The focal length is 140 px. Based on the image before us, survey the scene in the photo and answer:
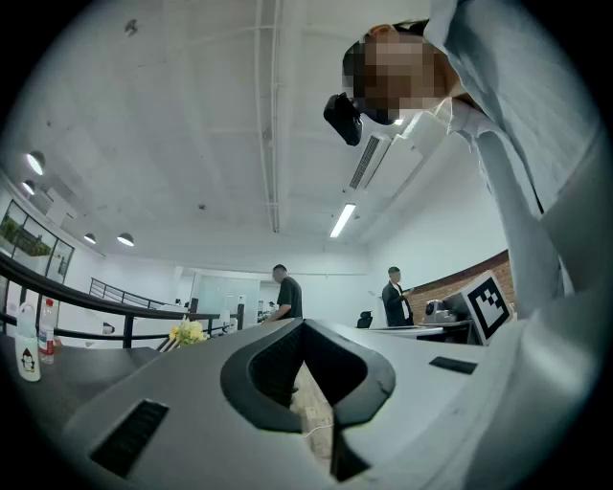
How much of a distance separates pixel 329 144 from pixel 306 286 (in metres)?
3.355

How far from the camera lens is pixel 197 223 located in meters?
3.890

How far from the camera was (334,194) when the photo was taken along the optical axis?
10.185ft

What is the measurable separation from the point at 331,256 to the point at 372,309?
203.1 cm

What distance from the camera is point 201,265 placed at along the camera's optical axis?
3.542 m

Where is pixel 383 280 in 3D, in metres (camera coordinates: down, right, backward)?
(1.023, 2.162, -3.683)

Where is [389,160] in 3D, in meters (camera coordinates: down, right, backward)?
(-1.107, 1.090, -1.580)

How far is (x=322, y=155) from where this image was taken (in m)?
2.286

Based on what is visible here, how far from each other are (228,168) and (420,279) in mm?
4599

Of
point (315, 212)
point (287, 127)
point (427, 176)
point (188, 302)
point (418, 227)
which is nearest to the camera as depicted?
point (287, 127)

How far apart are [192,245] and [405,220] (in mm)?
5861

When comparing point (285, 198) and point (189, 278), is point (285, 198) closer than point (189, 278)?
Yes

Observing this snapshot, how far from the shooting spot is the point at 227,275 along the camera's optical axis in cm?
513.1

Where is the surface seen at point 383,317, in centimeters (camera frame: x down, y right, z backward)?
(210.5, 222.8, -360.4)

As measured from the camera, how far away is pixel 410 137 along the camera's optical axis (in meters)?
1.241

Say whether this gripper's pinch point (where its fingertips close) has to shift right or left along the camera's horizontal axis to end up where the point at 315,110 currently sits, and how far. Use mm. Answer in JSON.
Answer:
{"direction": "right", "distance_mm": 126}

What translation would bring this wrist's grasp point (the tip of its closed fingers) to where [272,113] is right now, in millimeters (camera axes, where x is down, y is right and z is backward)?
(-1762, -446, -1354)

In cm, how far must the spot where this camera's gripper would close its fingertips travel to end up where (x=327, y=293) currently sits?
403.9

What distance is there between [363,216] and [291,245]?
85.09 inches

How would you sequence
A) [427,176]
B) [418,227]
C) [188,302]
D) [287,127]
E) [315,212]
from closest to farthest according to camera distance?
1. [287,127]
2. [427,176]
3. [418,227]
4. [315,212]
5. [188,302]

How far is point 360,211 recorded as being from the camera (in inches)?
133.82

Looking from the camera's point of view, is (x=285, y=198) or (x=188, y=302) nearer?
(x=285, y=198)

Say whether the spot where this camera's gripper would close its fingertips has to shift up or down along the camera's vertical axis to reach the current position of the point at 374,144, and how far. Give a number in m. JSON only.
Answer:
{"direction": "up", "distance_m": 1.294}

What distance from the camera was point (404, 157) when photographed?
4.922 feet

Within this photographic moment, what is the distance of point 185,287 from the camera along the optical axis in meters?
4.531

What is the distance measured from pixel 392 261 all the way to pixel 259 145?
13.015 ft

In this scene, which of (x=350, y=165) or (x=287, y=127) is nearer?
(x=287, y=127)
